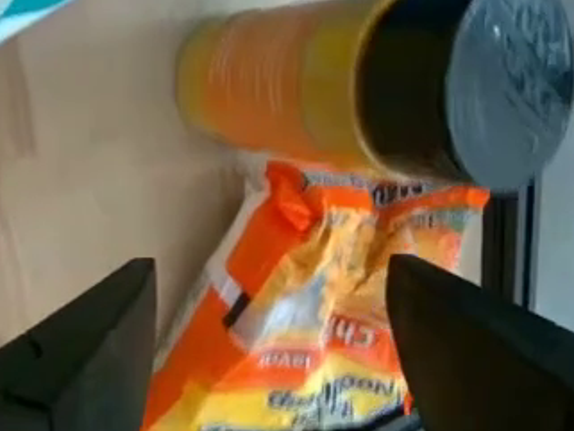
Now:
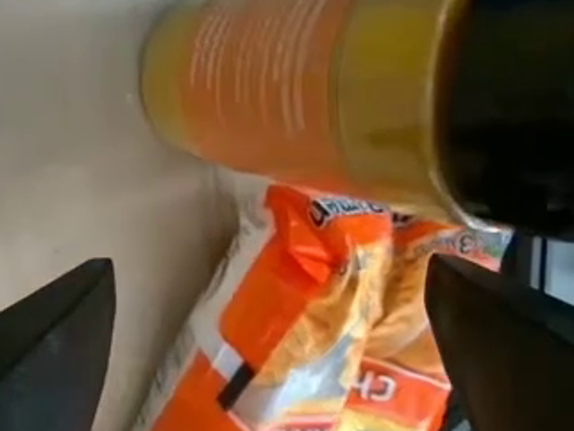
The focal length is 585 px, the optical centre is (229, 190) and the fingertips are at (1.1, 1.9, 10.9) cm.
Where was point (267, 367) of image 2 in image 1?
[259, 296]
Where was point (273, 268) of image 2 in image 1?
[266, 219]
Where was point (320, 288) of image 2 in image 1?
[301, 235]
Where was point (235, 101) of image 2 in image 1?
[240, 94]
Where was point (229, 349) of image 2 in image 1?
[232, 282]
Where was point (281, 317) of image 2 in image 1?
[271, 256]
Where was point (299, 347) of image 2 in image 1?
[284, 281]
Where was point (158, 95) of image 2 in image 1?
[188, 88]
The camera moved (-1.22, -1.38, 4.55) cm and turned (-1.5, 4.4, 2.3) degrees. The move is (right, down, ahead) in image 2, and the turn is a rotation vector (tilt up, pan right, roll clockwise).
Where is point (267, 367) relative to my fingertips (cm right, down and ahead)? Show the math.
In image 1: (259, 296)
Lens distortion: small
Without the rotation = (259, 296) rotated by (1.5, -4.4, -2.3) degrees = (218, 280)
Disparity in y = 280 - 367 = -87 px
Pixels from centre = 280 - 190 = 90 px
Depth = (focal length · move down - pixels from centre · move ahead) / disparity = (585 · (-1.38) - 90 · 4.55) / (-87) = (-807.3 - 409.5) / (-87) = -1216.8 / (-87) = 14.0 cm
Right of the camera = (x - centre x) · depth / focal length = (267 - 229) · 14.0 / 585 = 0.9 cm
Down from the camera = (y - centre y) · depth / focal length = (367 - 190) · 14.0 / 585 = 4.2 cm
From the fingertips = (right, down, depth) - fingertips = (0.9, 4.2, 14.0) - (1.1, 1.9, 10.9) = (-0.2, 2.3, 3.1) cm
Between the fingers? no
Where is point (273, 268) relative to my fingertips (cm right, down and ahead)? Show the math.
In image 1: (266, 219)
Lens distortion: small
Without the rotation = (266, 219) rotated by (1.5, -4.4, -2.3) degrees = (222, 203)
Disparity in y = 203 - 268 = -65 px
Pixels from centre = 203 - 190 = 13 px
Depth = (focal length · move down - pixels from centre · move ahead) / disparity = (585 · (-1.38) - 13 · 4.55) / (-65) = (-807.3 - 59.15) / (-65) = -866.45 / (-65) = 13.3 cm
Right of the camera = (x - centre x) · depth / focal length = (273 - 229) · 13.3 / 585 = 1.0 cm
Down from the camera = (y - centre y) · depth / focal length = (268 - 190) · 13.3 / 585 = 1.8 cm
From the fingertips = (right, down, depth) - fingertips = (1.0, 1.8, 13.3) - (1.1, 1.9, 10.9) = (-0.1, -0.1, 2.4) cm
Between the fingers? no
